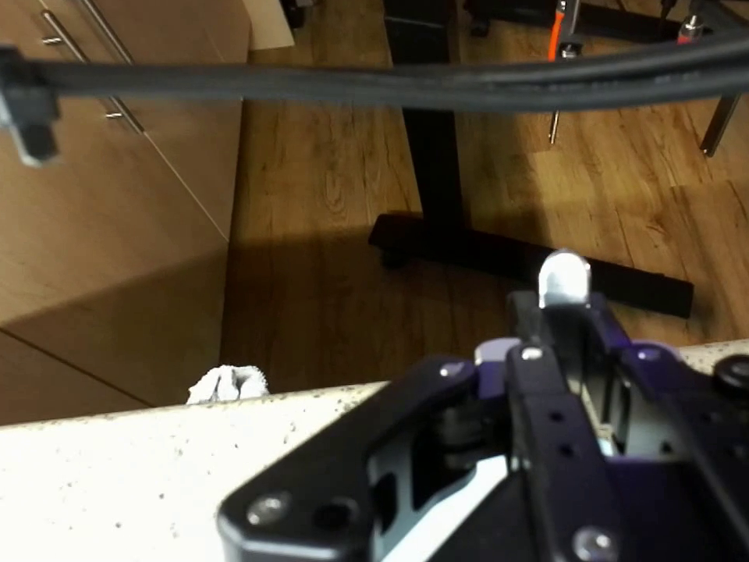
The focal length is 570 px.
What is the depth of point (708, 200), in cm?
129.4
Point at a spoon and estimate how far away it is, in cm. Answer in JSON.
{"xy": [564, 279], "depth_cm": 16.3}
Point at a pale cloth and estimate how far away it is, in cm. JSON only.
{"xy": [228, 385], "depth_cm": 34.6}
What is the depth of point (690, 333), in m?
1.148
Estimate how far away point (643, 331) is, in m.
1.156
